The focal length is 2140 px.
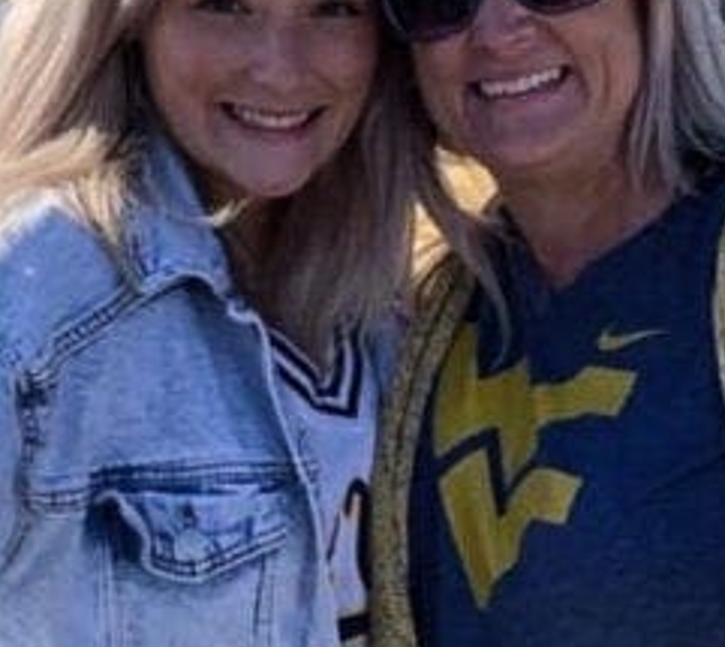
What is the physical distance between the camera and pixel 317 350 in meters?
1.89

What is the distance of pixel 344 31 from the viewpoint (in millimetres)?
1894

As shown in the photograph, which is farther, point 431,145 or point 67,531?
point 431,145

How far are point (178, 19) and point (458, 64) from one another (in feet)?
0.85

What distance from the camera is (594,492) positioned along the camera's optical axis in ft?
5.56

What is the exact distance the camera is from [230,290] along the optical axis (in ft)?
5.70

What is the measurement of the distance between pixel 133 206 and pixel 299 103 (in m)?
0.22

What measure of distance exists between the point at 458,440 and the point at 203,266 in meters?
0.28

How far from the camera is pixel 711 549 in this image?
5.48 feet

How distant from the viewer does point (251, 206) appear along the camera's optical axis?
1.93 m

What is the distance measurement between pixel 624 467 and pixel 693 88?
1.18 feet

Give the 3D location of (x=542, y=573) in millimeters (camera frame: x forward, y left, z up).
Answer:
(1705, -145, -200)

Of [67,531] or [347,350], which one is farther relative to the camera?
[347,350]

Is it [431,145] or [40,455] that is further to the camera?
[431,145]

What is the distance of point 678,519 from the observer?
1.68 metres

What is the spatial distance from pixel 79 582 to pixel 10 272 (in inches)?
9.5

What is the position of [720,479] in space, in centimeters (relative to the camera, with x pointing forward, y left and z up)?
(167, -28, -12)

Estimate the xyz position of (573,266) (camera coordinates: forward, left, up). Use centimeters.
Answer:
(188, -19, 5)

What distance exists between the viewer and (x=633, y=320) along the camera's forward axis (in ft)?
5.78

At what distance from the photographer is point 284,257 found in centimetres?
194

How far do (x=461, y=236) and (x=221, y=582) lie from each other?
1.52ft
